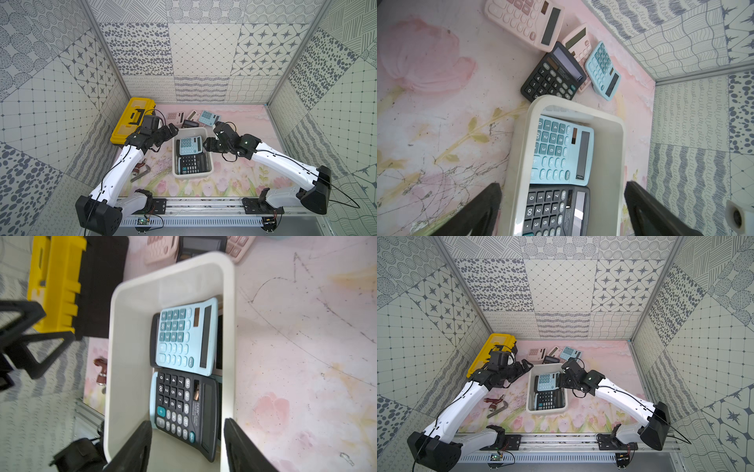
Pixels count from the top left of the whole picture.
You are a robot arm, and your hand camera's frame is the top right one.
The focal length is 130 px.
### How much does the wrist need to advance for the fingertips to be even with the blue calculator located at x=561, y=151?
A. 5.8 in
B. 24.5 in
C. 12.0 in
A

